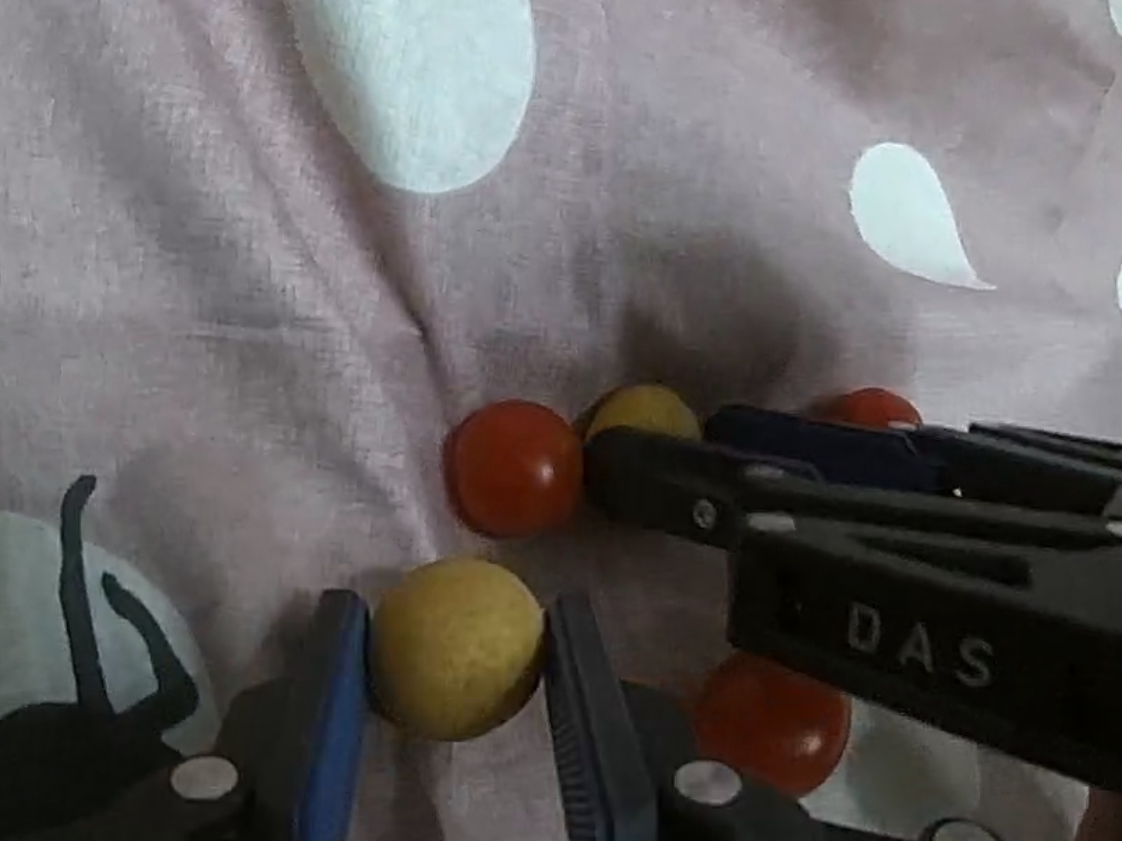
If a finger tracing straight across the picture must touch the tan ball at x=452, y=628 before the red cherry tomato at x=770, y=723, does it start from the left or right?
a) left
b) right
a)
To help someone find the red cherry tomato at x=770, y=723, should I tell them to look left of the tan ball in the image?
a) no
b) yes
a)
